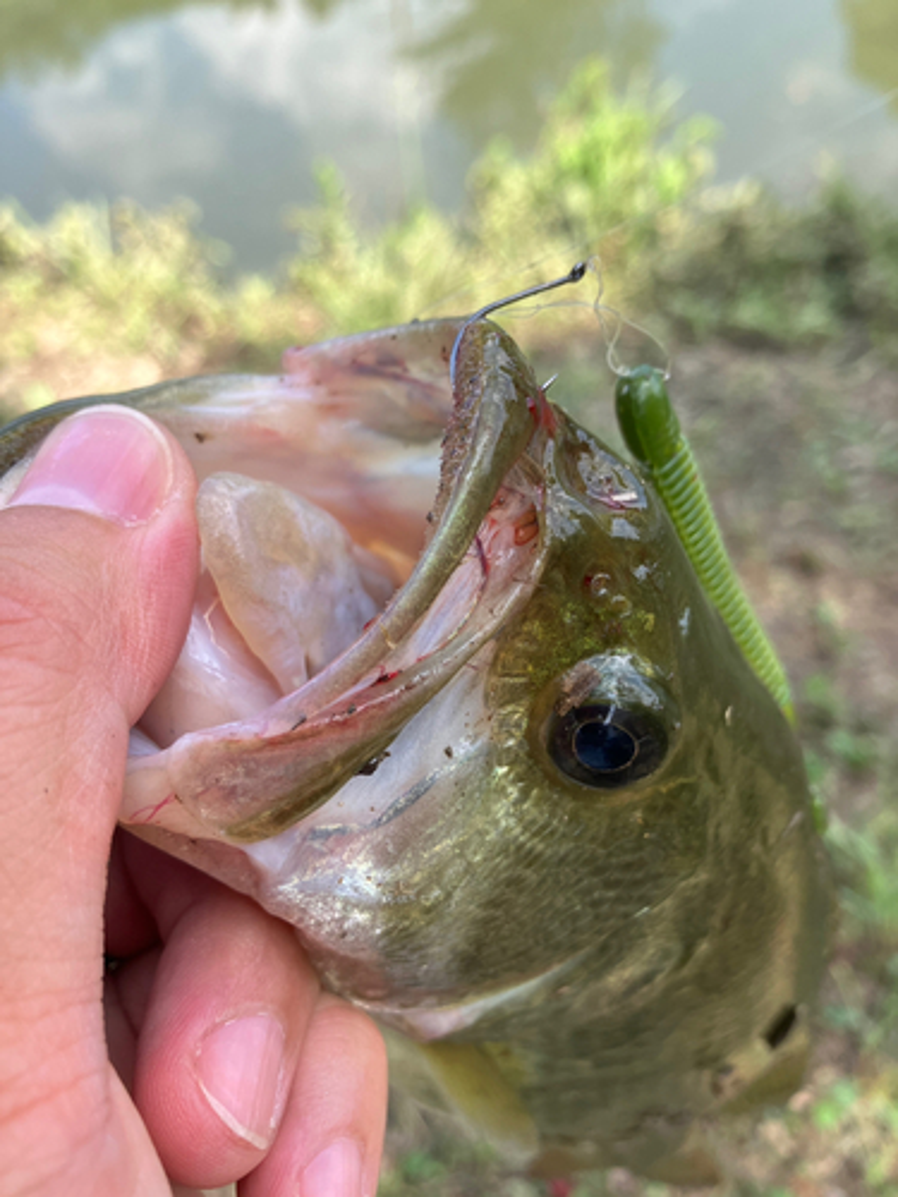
Input: the depth at the green soft plastic lure? Give it in metres. Tell me briefly.
Output: Roughly 0.140 m.
